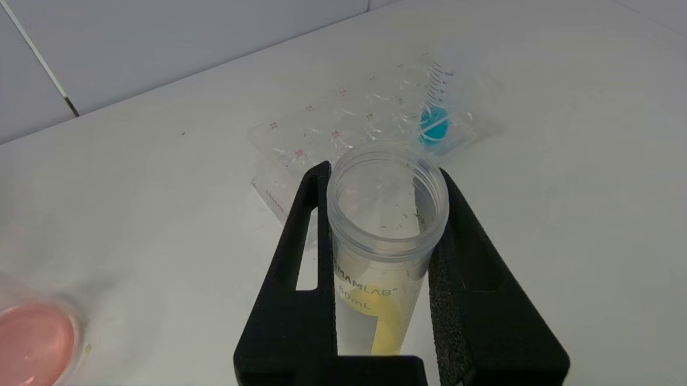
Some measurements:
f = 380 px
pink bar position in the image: Pink bar not found.
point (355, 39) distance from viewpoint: 20 in.
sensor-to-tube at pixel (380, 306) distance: 4 in.
